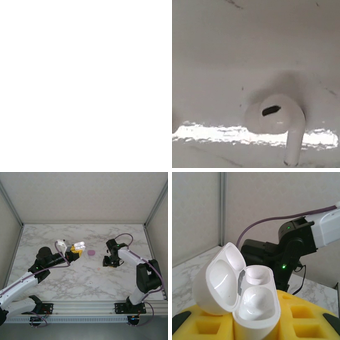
Compute the depth of the white earbud located at column 276, row 119 in camera coordinates. Report lengths in inches. No need to be exact. Answer in JSON.
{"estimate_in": 5}
Which is at less depth: point column 332, row 19 or point column 221, row 109? Answer in JSON.
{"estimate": "point column 332, row 19"}
Quick sanity check: point column 239, row 84 more than 2.1 inches out from the camera? Answer in JSON.
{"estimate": true}
Estimate the camera's range to point column 205, row 124. Report lengths in inches. No need to be exact. Answer in JSON.
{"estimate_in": 6}
What's the as-the-crow-flies distance from the white earbud located at column 276, row 119 to point column 239, row 84, in inches? No need to be exact. Answer in JSON.
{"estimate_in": 1}
